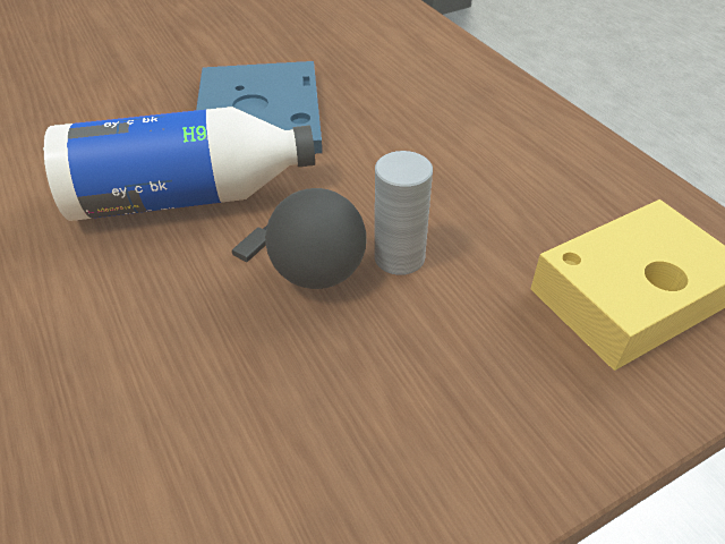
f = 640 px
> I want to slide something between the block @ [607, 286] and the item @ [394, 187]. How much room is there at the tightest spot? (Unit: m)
Roughly 0.07 m
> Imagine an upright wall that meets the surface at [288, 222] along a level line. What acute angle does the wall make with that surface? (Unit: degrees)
Roughly 53 degrees
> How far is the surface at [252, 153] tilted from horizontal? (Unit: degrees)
Roughly 62 degrees
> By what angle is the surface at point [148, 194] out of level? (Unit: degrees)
Roughly 87 degrees
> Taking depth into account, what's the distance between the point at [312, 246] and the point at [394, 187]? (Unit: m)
Roughly 0.06 m
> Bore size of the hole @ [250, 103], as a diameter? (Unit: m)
Roughly 0.03 m
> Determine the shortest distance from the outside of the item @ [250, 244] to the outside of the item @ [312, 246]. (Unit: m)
Roughly 0.02 m
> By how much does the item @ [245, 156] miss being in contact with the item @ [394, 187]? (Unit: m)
Roughly 0.08 m
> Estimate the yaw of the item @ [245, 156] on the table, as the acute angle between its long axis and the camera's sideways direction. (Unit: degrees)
Roughly 11 degrees
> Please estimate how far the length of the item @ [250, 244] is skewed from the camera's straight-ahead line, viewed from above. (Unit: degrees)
Roughly 34 degrees
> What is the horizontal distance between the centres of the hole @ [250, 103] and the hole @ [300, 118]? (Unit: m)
Roughly 0.05 m
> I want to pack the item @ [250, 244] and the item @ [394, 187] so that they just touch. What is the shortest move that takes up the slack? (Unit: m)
Roughly 0.07 m
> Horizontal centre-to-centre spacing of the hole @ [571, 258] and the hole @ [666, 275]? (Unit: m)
Roughly 0.06 m
